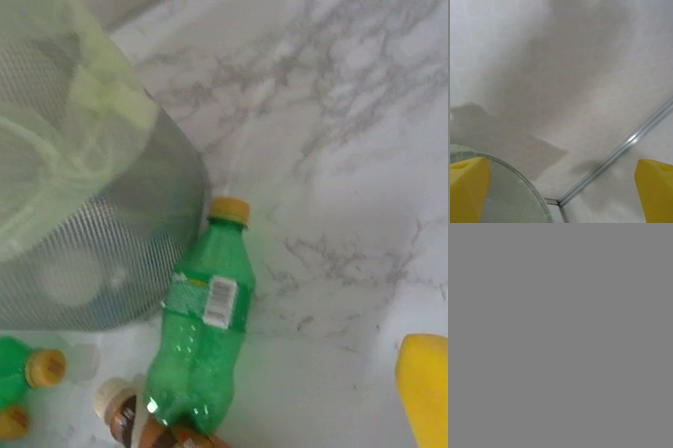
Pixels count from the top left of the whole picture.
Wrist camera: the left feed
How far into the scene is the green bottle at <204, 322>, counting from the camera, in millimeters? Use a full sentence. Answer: In camera coordinates, the green bottle at <204, 322> has a depth of 284mm.
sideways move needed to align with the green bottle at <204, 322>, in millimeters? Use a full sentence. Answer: The arm's lateral step to align the jaws with the green bottle at <204, 322> is 9mm right.
